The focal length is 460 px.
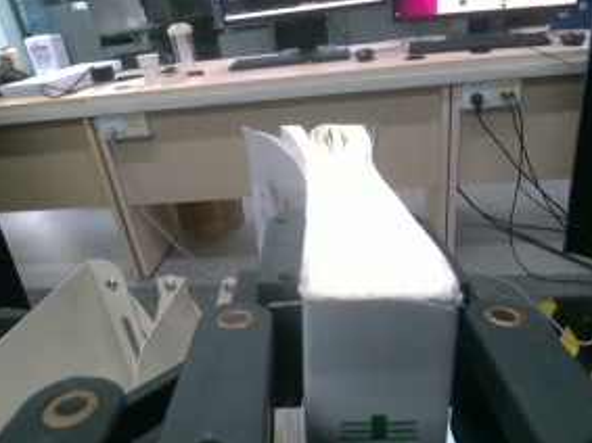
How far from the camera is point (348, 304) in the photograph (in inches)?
2.72

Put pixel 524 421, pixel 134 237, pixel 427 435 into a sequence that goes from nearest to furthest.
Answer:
pixel 524 421 < pixel 427 435 < pixel 134 237

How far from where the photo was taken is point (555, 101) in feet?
4.437

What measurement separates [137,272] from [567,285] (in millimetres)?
1575

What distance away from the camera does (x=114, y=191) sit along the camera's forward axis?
1656 millimetres

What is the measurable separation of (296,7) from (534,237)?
127.6 cm

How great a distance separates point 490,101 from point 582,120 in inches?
11.62

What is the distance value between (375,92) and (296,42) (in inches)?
23.27

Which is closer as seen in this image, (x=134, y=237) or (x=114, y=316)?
(x=114, y=316)

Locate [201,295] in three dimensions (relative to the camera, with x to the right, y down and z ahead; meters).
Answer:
(-0.345, 0.273, 1.684)

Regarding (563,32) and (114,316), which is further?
(563,32)

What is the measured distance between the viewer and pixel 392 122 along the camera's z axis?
1451mm

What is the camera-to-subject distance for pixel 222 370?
61 millimetres

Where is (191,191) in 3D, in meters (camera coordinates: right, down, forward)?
(-0.375, -0.110, 1.644)

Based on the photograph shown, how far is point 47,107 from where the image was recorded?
59.93 inches

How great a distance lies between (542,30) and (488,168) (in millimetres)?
547

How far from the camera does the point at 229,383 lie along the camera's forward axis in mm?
58

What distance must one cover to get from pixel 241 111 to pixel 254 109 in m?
0.042

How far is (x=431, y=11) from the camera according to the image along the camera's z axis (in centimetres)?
162.7

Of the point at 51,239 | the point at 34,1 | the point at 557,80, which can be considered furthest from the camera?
the point at 34,1

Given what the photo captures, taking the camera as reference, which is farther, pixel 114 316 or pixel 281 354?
pixel 114 316

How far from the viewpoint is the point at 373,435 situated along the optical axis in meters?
0.075

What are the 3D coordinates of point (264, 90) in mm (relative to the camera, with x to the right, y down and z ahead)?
(-97, -409, 1418)
